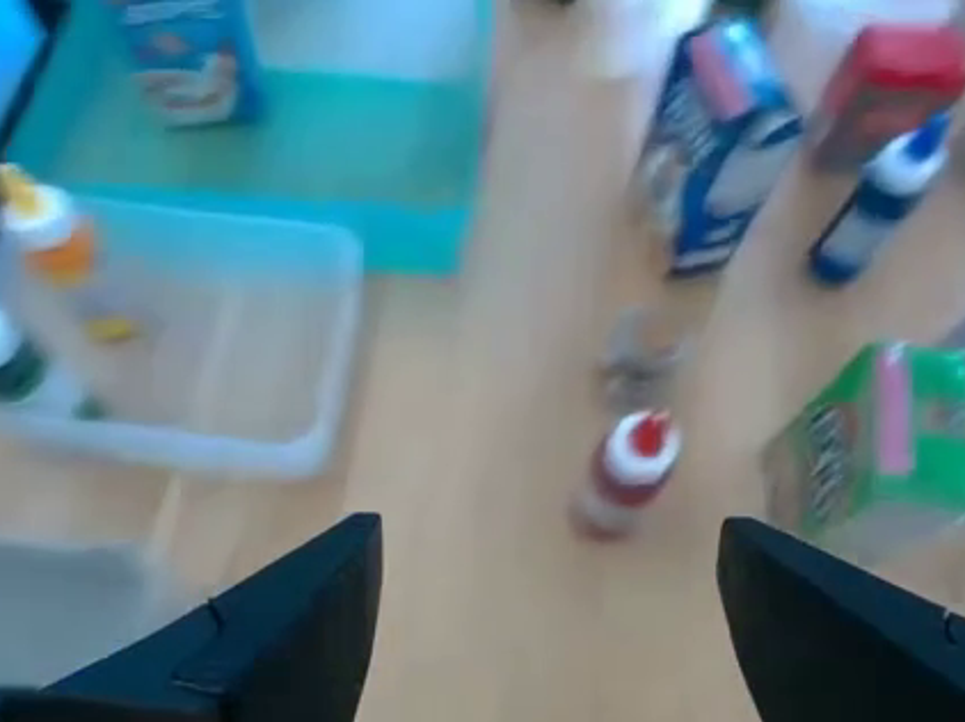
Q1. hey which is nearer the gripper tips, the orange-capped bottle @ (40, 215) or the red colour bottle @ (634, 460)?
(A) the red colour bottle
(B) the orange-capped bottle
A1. A

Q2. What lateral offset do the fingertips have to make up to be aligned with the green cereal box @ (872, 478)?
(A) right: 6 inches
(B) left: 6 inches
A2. A

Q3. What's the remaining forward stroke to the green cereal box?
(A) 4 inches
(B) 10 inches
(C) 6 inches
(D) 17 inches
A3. C

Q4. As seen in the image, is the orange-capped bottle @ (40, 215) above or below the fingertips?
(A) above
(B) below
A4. A

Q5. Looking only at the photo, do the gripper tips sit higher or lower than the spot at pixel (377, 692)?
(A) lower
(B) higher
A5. B

